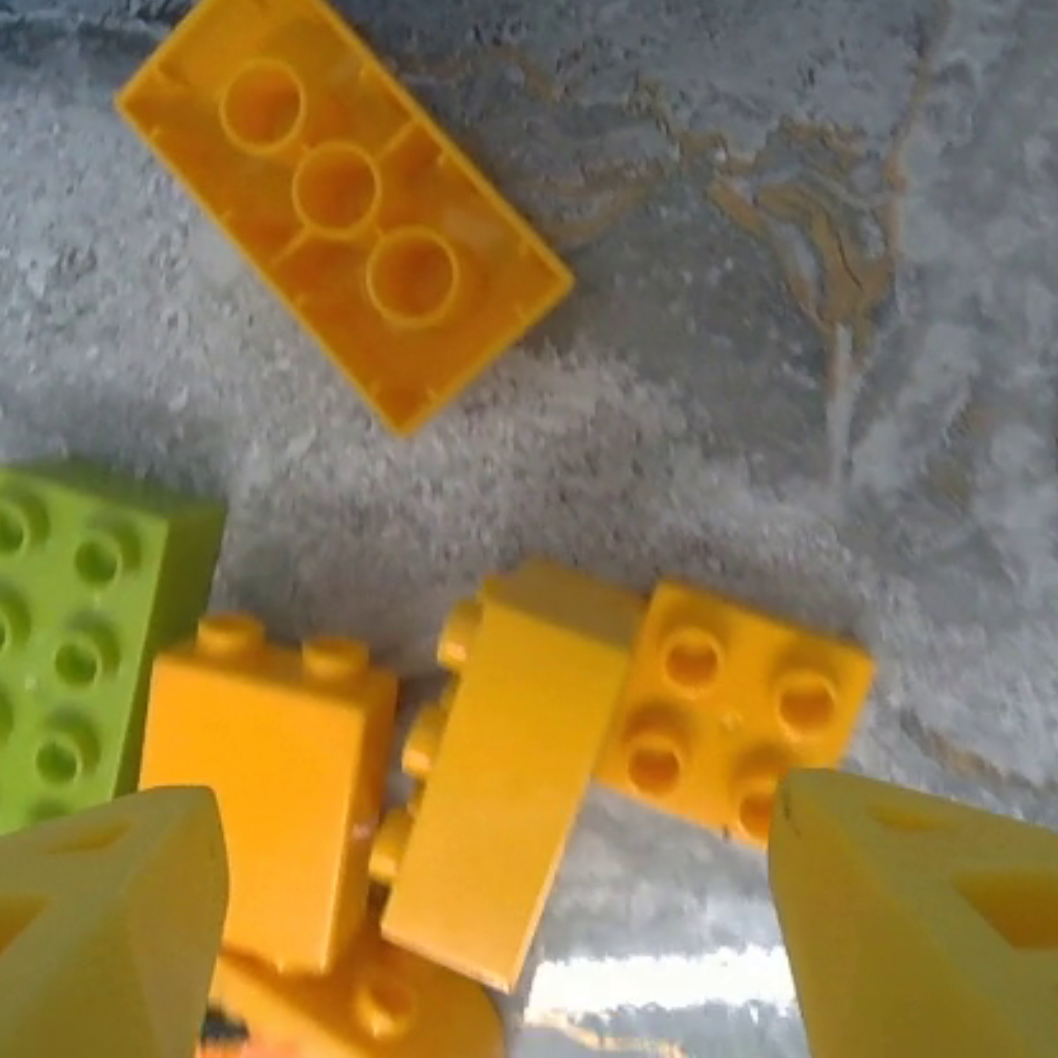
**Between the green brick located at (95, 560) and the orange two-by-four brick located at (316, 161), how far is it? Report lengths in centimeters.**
about 6.8 centimeters

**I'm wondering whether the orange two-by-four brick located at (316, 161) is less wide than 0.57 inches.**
no

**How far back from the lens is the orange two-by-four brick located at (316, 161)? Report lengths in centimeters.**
about 13.5 centimeters

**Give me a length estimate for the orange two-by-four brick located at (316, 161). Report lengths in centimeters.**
about 6.4 centimeters

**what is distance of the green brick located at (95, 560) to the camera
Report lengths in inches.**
about 5.9 inches

